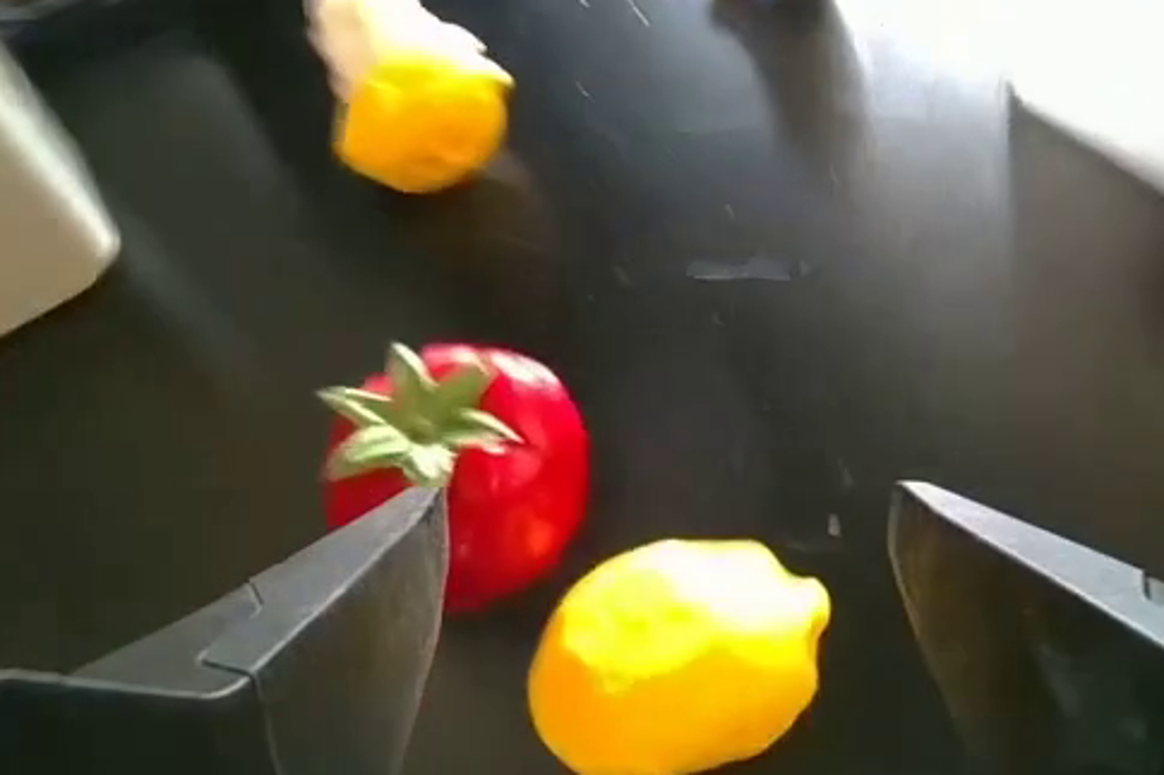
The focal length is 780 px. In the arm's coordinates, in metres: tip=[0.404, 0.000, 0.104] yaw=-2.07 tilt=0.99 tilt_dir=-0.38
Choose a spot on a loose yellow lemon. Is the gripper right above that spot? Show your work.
Loose yellow lemon: pixel (682, 646)
Spot straight below the gripper: (717, 652)
Offset right in the image ≈ -0.006 m
Offset up in the image ≈ 0.001 m
Image right, in the arm's axes = (cos(yaw), sin(yaw)) = (cos(-2.07), sin(-2.07)) = (-0.479, -0.878)
Image up, in the arm's axes = (-sin(yaw), cos(yaw)) = (0.878, -0.479)
Move = offset right * image right + offset up * image up = -0.006 * (-0.479, -0.878) + 0.001 * (0.878, -0.479) = (0.004, 0.005) m
Target = tip + move = (0.404, 0.000) + (0.004, 0.005) = (0.408, 0.005) m
Length of the move = sqrt(0.004^2 + 0.005^2) = 0.006 m
Lined up (within 0.02 m)? 0.006 < 0.02, so yes
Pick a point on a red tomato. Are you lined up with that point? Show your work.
Red tomato: pixel (476, 469)
Spot straight below the gripper: (717, 652)
Offset right in the image ≈ -0.052 m
Offset up in the image ≈ 0.040 m
Image right, in the arm's axes = (cos(yaw), sin(yaw)) = (cos(-2.07), sin(-2.07)) = (-0.479, -0.878)
Image up, in the arm's axes = (-sin(yaw), cos(yaw)) = (0.878, -0.479)
Move = offset right * image right + offset up * image up = -0.052 * (-0.479, -0.878) + 0.040 * (0.878, -0.479) = (0.060, 0.026) m
Target = tip + move = (0.404, 0.000) + (0.060, 0.026) = (0.464, 0.026) m
Length of the move = sqrt(0.060^2 + 0.026^2) = 0.065 m
Lined up (within 0.02 m)? 0.065 >= 0.02, so no
